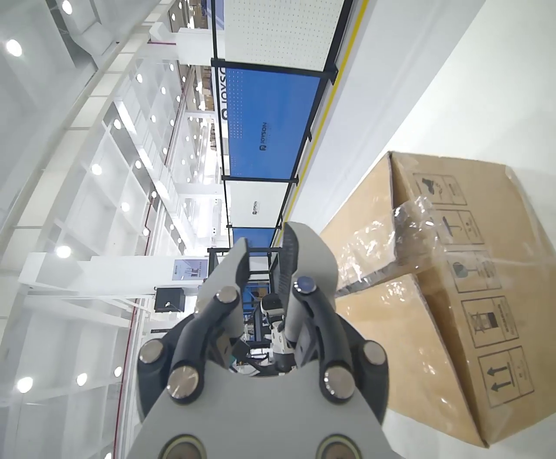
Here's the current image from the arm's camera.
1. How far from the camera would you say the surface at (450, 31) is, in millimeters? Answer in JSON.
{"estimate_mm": 827}
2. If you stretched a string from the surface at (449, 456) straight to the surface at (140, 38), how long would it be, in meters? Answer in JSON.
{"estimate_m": 6.810}
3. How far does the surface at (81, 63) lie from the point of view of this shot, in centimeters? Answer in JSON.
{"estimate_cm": 333.1}
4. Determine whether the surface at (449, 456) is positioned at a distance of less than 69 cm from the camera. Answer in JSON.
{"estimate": true}
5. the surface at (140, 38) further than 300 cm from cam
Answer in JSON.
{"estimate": true}
